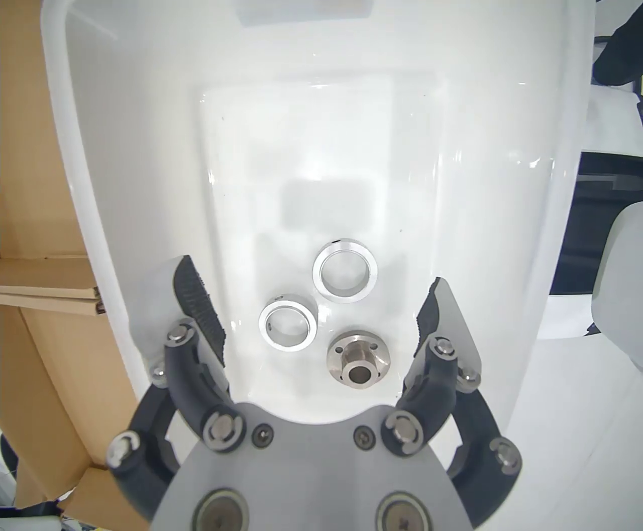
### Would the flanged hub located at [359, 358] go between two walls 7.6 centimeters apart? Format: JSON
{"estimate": true}

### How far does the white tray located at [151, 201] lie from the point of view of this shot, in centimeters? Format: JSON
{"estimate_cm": 18}

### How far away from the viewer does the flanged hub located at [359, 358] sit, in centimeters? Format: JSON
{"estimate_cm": 20}

